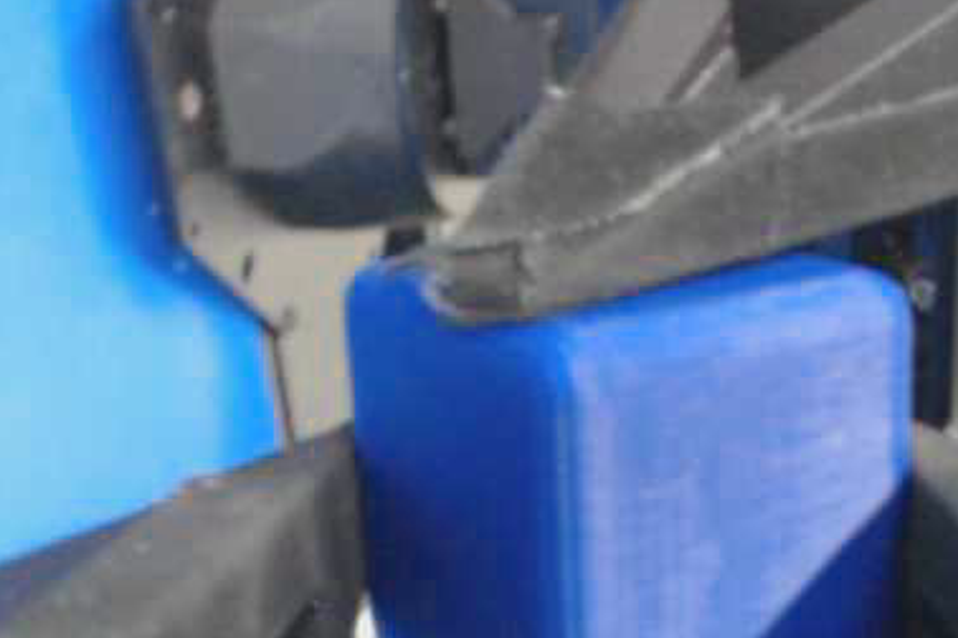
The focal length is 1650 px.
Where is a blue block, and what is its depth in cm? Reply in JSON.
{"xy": [634, 502], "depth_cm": 11.7}
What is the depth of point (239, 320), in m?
0.631
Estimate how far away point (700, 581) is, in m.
0.122
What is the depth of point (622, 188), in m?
0.122
